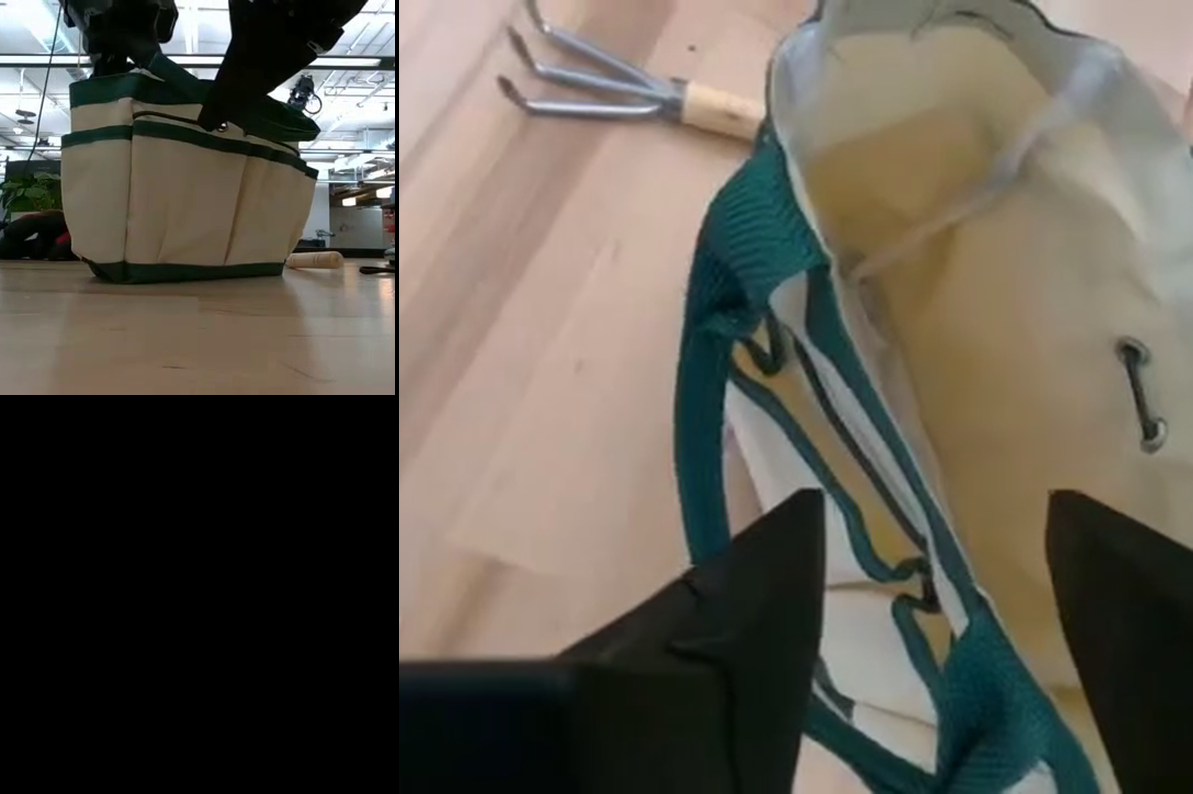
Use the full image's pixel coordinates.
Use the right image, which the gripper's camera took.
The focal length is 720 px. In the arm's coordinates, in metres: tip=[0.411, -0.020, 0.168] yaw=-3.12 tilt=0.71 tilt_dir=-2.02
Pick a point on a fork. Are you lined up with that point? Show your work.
Fork: at (618, 87)
Spot straight below the gripper: (739, 575)
Error right in the image ≈ -0.059 m
Error up in the image ≈ 0.185 m
Image right, in the arm's axes = (cos(yaw), sin(yaw)) = (cos(-3.12), sin(-3.12)) = (-1.000, -0.022)
Image up, in the arm's axes = (-sin(yaw), cos(yaw)) = (0.022, -1.000)
Move = error right * image right + error up * image up = -0.059 * (-1.000, -0.022) + 0.185 * (0.022, -1.000) = (0.063, -0.184) m
Target = tip + move = (0.411, -0.020) + (0.063, -0.184) = (0.474, -0.204) m
Distance to move = sqrt(0.063^2 + (-0.184)^2) = 0.194 m
Lined up (within 0.02 m)? 0.194 >= 0.02, so no
